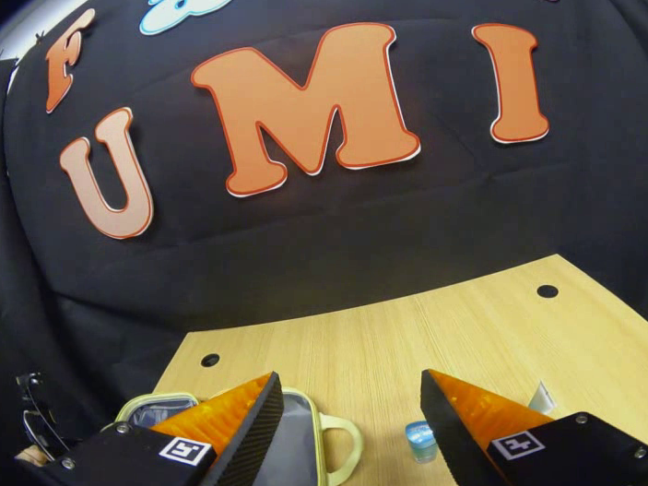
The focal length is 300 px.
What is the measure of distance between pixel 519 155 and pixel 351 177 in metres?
0.349

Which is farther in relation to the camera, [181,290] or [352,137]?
[181,290]

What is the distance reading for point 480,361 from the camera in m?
0.435

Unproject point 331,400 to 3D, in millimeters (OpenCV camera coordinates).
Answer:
(9, 320, 460)

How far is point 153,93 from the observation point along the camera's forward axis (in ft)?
1.371

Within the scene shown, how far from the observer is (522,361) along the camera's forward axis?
39.4 centimetres

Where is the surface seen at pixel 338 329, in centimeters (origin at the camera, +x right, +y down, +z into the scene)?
(3.2, 22.4, 64.8)

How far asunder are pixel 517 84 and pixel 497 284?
514 mm

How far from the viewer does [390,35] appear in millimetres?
367

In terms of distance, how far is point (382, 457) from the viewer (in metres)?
0.319

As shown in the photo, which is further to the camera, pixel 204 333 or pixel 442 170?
pixel 204 333

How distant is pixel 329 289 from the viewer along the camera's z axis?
0.654m

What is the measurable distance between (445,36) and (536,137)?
0.292m

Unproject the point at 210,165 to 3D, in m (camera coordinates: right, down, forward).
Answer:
(-0.208, -0.159, 0.495)

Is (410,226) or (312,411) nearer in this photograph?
(312,411)

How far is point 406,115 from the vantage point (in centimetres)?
44.8

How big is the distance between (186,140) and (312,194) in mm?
264

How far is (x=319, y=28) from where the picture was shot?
1.200 feet

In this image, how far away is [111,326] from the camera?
66.8cm

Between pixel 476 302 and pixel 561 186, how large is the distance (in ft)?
1.220

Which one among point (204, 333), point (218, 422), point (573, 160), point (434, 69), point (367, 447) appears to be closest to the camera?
point (218, 422)

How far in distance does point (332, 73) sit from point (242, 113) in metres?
0.167

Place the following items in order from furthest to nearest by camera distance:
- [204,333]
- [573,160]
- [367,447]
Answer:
[204,333], [573,160], [367,447]
